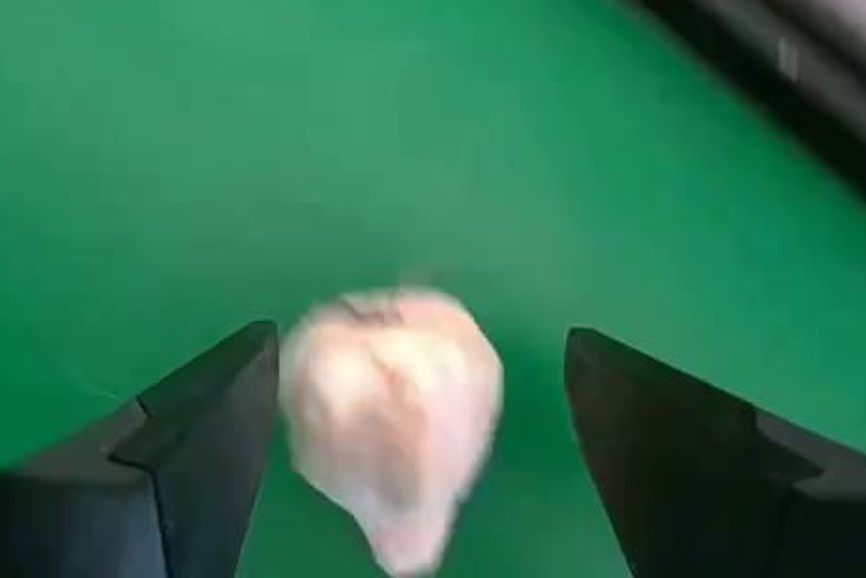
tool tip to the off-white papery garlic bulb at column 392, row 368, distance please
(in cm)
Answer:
1 centimetre
